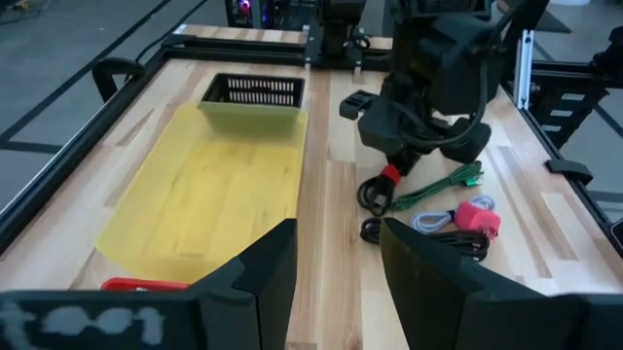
Could you estimate how far the spot at (78, 146) is from the camera, in meters?

0.460 m from the camera.

What is the Euclidean distance between the spot at (95, 151) and the spot at (573, 194), in meters?

My estimate is 0.710 m.

Taking depth into account, what's the distance between the spot at (78, 146) and the spot at (430, 158), in meters?

approx 0.532 m

Does the gap between the lens and the spot at (95, 151) exceed 0.89 m? Yes or no?

No.

